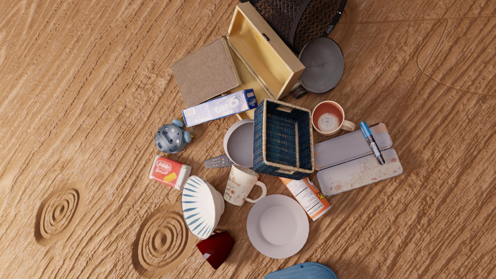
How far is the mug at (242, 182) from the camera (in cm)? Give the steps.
Endpoints: (227, 182), (266, 193)
Physical span ~ 11.6 cm
Span in the image = sqrt((266 - 227)**2 + (193 - 182)**2) = 41 px
Focal length ~ 360 px
Distance = focal length * physical span / span in the image = 360 * 11.6 / 41 = 101.9 cm
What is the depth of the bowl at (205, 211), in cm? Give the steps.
Endpoints: (200, 177), (200, 239)
Physical span ~ 17.5 cm
Span in the image = 239 - 177 = 62 px
Distance = focal length * physical span / span in the image = 360 * 17.5 / 62 = 101.6 cm
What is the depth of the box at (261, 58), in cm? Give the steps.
Endpoints: (259, 13), (259, 102)
Physical span ~ 25.1 cm
Span in the image = 102 - 13 = 89 px
Distance = focal length * physical span / span in the image = 360 * 25.1 / 89 = 101.5 cm
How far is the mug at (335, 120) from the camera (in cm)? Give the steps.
Endpoints: (312, 124), (355, 124)
Physical span ~ 11.4 cm
Span in the image = 355 - 312 = 43 px
Distance = focal length * physical span / span in the image = 360 * 11.4 / 43 = 95.4 cm
